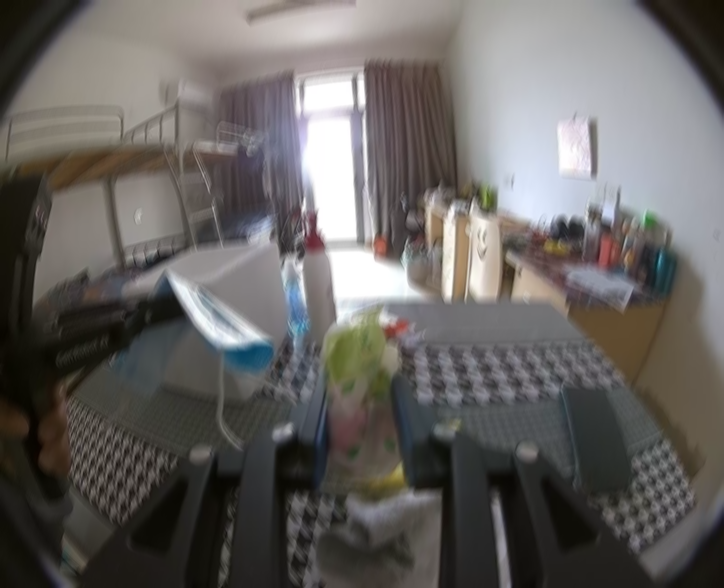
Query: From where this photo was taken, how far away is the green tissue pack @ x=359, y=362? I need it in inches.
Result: 4.6 inches
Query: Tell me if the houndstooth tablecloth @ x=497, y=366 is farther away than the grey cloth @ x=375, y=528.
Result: Yes
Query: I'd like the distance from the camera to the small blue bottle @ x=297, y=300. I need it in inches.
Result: 18.1 inches
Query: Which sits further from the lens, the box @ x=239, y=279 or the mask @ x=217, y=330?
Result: The box
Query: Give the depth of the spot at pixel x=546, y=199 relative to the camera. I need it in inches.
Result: 54.1 inches
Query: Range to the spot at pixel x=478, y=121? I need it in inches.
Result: 87.7 inches
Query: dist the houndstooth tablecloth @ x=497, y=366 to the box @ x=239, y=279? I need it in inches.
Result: 14.3 inches
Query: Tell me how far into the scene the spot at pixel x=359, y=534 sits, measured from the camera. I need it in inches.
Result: 5.7 inches
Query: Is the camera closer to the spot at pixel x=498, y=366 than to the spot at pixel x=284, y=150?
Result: Yes
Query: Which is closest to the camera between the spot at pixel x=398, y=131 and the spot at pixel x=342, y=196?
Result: The spot at pixel x=398, y=131
